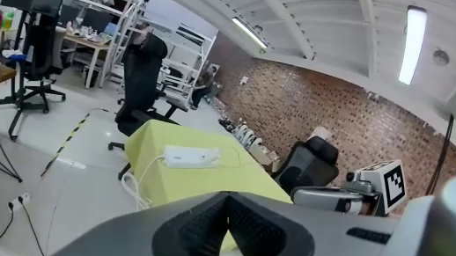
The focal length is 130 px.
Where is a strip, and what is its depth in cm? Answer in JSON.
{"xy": [190, 157], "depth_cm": 47.1}
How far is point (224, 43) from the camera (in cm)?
634.1
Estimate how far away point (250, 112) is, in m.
3.770
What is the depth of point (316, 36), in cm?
207.4
